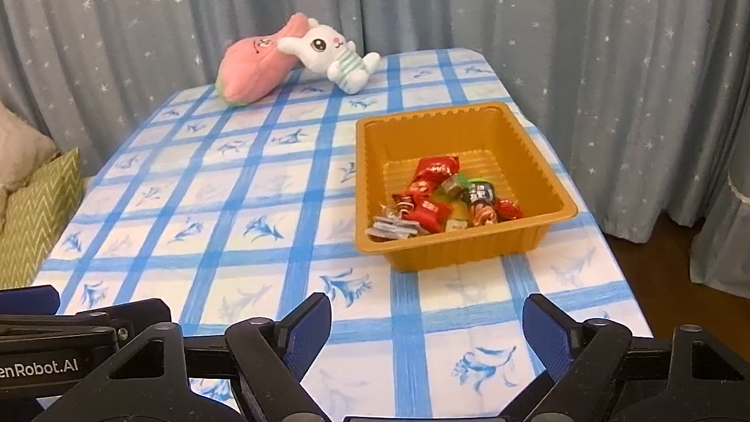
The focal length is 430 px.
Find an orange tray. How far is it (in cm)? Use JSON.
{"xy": [492, 146], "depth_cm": 60.2}
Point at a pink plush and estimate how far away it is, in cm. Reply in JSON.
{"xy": [252, 69], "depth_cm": 75.1}
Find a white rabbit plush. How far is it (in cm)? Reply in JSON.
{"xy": [322, 48], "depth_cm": 74.0}
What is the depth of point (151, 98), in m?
1.01
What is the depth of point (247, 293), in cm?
42.0
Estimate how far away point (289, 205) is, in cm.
53.8
